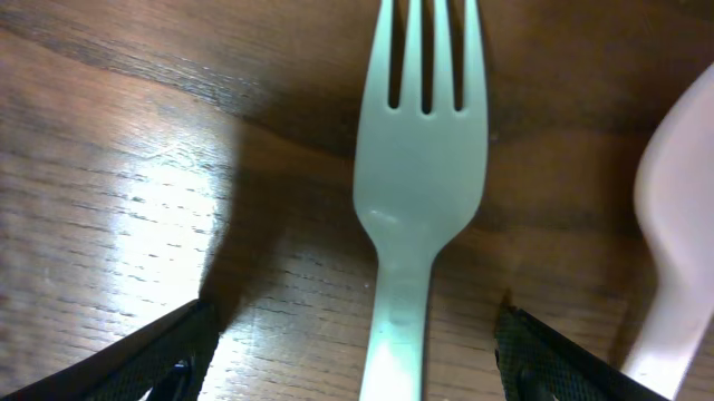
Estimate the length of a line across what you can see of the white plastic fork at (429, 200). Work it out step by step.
Actual size ~ 2.8 cm
Edge pixels: (354, 196), (478, 204)
Size in pixels = sqrt((478 - 354)**2 + (204 - 196)**2) = 124 px
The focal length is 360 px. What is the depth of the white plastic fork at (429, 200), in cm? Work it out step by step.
Distance from the camera = focal length * actual size / size in pixels = 360 * 2.8 / 124 = 8.1 cm
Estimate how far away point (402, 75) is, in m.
0.073
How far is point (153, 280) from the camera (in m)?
0.094
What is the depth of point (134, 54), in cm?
7.5
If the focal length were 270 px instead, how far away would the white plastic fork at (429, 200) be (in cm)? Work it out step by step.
Distance from the camera = focal length * actual size / size in pixels = 270 * 2.8 / 124 = 6.1 cm
